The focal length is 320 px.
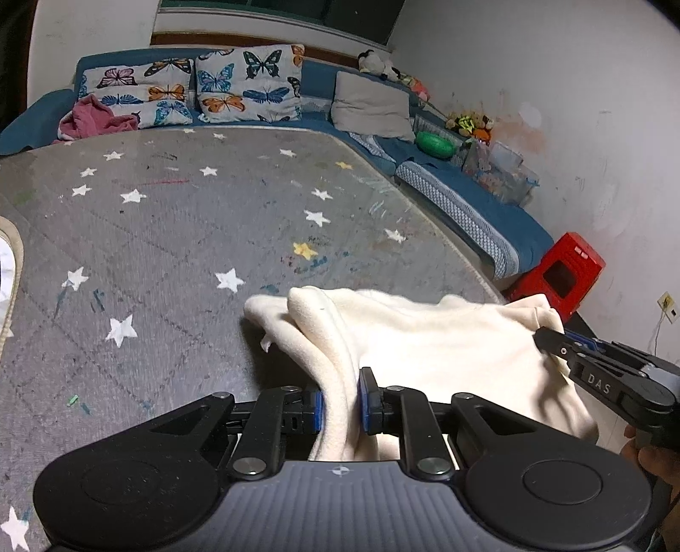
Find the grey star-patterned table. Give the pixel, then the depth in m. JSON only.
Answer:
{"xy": [169, 221], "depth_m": 0.255}

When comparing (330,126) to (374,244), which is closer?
(374,244)

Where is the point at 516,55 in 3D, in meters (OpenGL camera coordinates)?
(1.187, 1.533, -1.508)

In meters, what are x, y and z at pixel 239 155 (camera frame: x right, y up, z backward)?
(-0.134, 0.163, -0.389)

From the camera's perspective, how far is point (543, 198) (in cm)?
164.0

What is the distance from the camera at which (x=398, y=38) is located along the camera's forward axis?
7.629 ft

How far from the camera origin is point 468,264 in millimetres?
355

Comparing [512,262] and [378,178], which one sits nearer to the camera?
[378,178]

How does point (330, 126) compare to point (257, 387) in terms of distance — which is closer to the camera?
point (257, 387)

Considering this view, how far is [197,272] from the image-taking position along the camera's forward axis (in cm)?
22.2

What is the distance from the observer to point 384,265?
299mm

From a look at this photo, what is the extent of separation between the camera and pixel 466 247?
134.4cm

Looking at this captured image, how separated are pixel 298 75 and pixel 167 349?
185.3 cm

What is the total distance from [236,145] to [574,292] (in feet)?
5.338

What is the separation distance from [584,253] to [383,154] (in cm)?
117.7

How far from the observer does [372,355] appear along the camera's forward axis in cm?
18.8

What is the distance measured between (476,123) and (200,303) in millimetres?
2246

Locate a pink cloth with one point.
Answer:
(93,118)

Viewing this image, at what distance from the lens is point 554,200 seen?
1.577 m

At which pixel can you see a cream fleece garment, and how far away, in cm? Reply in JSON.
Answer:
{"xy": [430, 339], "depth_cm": 21.2}
